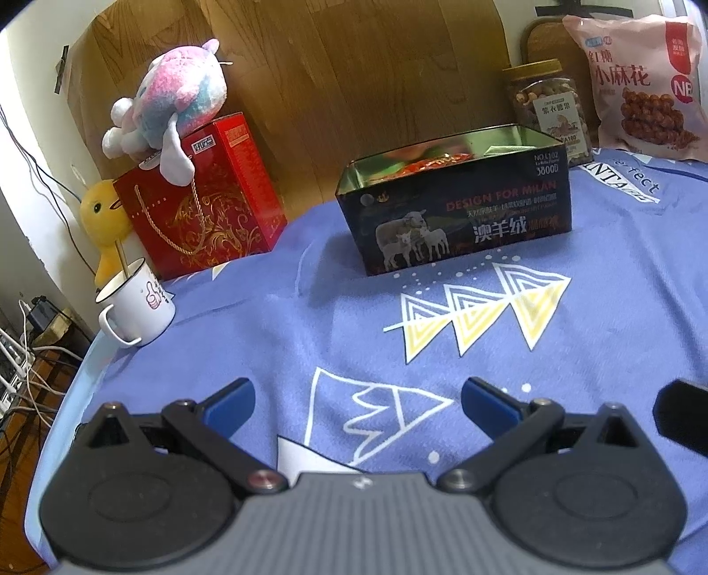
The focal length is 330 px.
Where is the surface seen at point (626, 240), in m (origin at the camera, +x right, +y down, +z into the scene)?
(0.230, -0.056, 0.215)

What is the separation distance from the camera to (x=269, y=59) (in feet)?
1.22

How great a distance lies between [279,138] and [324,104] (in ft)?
0.29

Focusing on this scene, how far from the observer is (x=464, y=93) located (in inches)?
16.03

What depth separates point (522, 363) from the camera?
18.4 centimetres

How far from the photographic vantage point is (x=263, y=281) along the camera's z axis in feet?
1.17

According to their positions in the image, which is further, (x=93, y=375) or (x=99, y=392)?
(x=93, y=375)

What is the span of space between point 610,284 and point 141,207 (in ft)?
1.85

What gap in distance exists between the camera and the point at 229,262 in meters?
0.43

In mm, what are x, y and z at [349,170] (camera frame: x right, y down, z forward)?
(-14, -146, 339)

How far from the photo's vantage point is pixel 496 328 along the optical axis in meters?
0.21

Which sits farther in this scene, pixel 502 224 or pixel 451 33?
pixel 451 33

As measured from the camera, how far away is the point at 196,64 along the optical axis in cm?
29.7

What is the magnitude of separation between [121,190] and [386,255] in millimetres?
407

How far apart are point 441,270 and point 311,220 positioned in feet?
0.79

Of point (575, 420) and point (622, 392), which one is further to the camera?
point (622, 392)

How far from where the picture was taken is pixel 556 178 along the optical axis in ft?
0.75

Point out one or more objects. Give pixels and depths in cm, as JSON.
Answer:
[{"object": "wooden board", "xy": [354, 70], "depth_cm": 38.9}, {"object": "blue printed cloth", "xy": [597, 283], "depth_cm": 20.3}]
